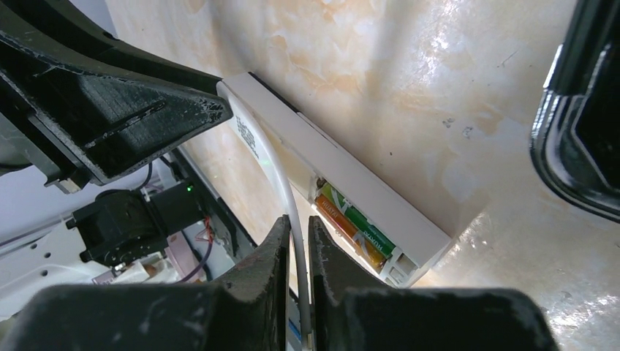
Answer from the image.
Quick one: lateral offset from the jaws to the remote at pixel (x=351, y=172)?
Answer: 23 millimeters to the right
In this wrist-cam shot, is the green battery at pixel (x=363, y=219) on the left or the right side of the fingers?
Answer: Right
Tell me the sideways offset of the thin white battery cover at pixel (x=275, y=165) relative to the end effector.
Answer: 12 millimeters to the left
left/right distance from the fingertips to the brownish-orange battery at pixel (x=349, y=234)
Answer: 22 millimeters to the right
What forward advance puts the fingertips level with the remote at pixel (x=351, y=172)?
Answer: 15 millimeters
